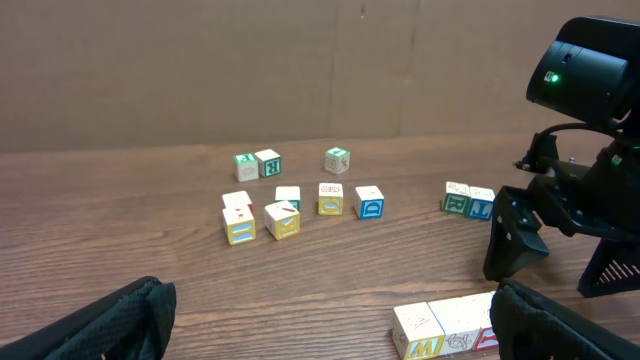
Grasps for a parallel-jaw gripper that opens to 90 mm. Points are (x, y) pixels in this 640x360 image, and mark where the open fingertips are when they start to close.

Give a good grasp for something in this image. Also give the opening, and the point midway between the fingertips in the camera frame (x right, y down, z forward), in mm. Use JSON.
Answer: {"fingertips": [[310, 216], [346, 193]], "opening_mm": 74, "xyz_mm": [11, 31, 429]}

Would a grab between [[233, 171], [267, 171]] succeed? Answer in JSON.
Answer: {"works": false, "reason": "finger_hits_object"}

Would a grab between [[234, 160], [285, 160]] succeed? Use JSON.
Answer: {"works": false, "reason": "slips"}

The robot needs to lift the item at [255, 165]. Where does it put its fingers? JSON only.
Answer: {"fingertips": [[232, 168], [285, 167]]}

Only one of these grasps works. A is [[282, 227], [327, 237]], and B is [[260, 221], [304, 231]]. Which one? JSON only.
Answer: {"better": "B", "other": "finger_hits_object"}

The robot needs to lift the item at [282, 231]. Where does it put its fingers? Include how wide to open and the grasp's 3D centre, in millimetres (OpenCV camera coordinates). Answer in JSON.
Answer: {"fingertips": [[261, 215], [311, 212]], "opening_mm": 62, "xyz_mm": [-43, 42, 407]}

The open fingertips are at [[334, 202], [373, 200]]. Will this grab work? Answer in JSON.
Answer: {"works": false, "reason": "blocked"}

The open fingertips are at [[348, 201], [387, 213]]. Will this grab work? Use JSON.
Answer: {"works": true}

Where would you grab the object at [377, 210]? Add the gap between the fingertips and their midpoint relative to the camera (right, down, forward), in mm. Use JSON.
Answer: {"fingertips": [[347, 209], [386, 206]], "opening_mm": 53, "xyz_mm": [60, 35, 426]}

